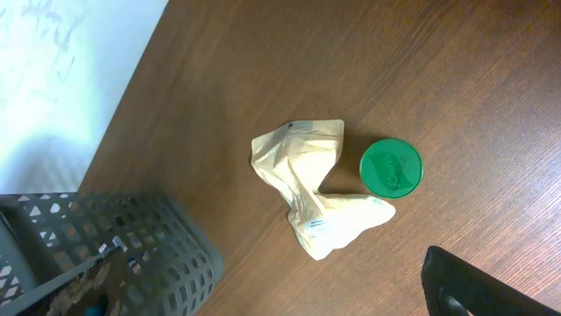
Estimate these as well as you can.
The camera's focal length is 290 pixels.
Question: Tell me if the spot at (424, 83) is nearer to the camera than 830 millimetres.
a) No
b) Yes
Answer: b) Yes

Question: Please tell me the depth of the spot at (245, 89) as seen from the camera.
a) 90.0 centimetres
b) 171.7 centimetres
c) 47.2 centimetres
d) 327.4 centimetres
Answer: c) 47.2 centimetres

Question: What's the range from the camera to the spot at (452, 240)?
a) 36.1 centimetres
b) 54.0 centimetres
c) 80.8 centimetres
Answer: a) 36.1 centimetres

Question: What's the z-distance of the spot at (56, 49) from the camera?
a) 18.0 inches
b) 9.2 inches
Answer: a) 18.0 inches

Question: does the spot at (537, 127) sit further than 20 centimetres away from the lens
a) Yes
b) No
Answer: a) Yes

